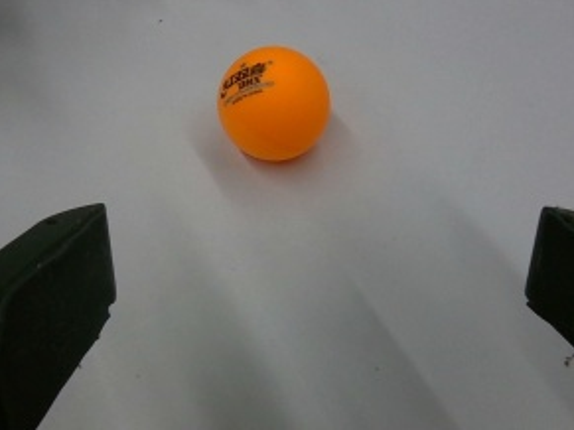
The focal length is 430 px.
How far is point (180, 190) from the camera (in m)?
0.157
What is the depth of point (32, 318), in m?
0.061
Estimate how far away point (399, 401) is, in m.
0.122
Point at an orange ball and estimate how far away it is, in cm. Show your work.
Pixel: (273, 97)
Endpoints: (273, 48), (273, 160)
Apparent size = 160 - 48 = 112 px
Physical size ≈ 3.7 cm
Distance from the camera = focal length × physical size / apparent size = 430 × 3.7 / 112 = 14.2 cm
